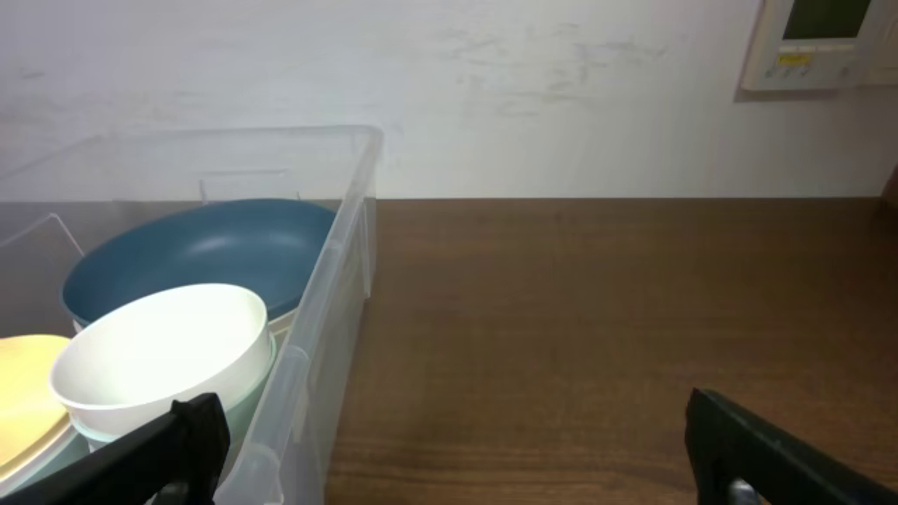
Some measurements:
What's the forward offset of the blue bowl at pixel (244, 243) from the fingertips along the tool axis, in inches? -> ~12.6 in
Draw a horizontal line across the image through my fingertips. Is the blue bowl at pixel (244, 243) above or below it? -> above
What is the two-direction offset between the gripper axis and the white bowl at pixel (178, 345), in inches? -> left 4.8 in, down 2.1 in
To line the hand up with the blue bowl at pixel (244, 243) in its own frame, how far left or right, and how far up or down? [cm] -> left 19.2 cm, down 10.1 cm
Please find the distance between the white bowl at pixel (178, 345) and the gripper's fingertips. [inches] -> ~6.5 in
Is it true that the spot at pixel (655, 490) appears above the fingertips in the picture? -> no
